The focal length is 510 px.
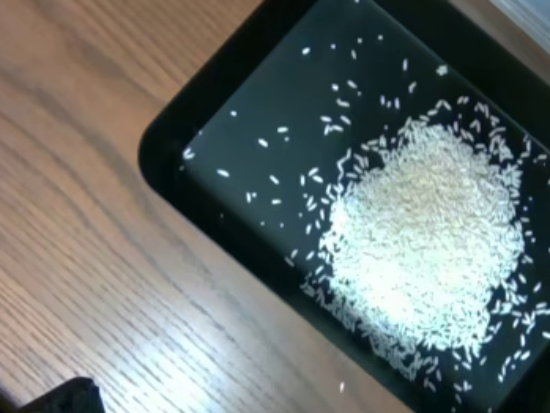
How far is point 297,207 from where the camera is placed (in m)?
0.310

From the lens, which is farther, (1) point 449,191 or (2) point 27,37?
(2) point 27,37

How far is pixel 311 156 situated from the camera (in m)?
0.313

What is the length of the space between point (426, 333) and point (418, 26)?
18.9 cm

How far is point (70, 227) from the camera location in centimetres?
31.9

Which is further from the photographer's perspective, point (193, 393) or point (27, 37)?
point (27, 37)

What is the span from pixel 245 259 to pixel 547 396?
19.6cm

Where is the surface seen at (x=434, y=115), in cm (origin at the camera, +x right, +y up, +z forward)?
(9.9, 5.6, 31.1)

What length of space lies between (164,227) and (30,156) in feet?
0.301

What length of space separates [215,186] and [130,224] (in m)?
0.056

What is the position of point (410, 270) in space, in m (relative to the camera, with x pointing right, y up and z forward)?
(0.082, -0.039, 0.303)

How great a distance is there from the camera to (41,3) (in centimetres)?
33.3

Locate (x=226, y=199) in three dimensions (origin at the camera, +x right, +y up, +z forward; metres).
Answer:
(-0.029, 0.004, 0.313)

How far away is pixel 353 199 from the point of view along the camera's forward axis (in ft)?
1.012

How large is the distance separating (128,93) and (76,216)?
81 millimetres

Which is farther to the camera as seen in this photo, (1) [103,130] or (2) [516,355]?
(1) [103,130]

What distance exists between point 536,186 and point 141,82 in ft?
0.828

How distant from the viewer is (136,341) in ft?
1.021

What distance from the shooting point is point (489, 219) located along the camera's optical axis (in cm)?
30.3

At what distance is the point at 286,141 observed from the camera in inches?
12.39

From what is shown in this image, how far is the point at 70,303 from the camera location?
316 millimetres
